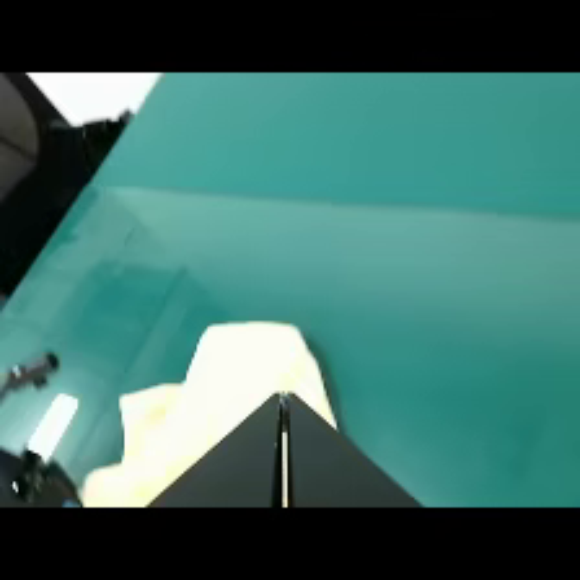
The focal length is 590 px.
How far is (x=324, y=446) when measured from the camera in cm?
12.7

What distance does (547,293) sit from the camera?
1.892 feet

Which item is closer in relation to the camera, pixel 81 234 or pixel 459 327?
pixel 459 327

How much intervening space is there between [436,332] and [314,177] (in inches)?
11.73

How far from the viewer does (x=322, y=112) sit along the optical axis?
0.857 m

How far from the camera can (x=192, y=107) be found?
1004 mm

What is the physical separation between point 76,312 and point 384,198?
45.3 centimetres

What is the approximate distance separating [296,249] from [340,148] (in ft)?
0.556

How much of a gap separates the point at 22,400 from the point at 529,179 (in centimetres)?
68.5

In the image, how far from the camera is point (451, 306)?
61.0 centimetres

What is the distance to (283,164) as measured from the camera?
2.732ft

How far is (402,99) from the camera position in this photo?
0.802 meters

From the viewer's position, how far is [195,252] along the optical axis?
81.5cm

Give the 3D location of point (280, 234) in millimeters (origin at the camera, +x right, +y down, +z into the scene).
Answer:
(38, -113, 764)

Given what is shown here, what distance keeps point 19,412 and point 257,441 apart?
29.01 inches

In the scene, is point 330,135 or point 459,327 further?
point 330,135

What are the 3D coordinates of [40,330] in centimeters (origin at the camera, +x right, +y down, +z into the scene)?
(-30.7, 1.1, 86.4)

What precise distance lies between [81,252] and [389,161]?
18.93 inches

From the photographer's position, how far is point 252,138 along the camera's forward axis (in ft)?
2.933

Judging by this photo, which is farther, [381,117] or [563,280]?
[381,117]

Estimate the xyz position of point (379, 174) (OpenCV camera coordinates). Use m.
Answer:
(0.161, -0.186, 0.747)
